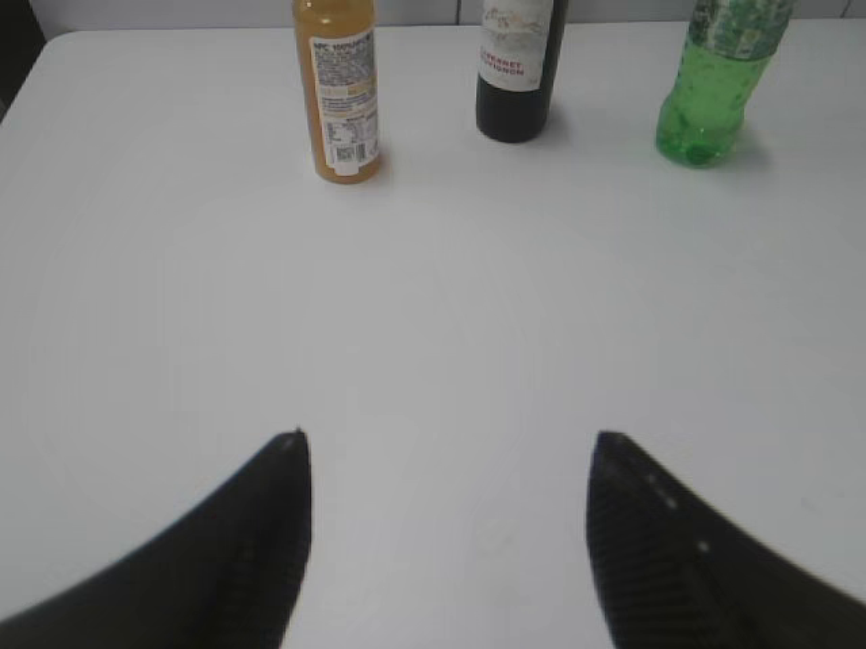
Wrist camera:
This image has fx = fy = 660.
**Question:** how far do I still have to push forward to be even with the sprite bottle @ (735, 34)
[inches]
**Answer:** 14.6 inches

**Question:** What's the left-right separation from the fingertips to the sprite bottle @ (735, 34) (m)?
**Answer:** Right: 0.191 metres

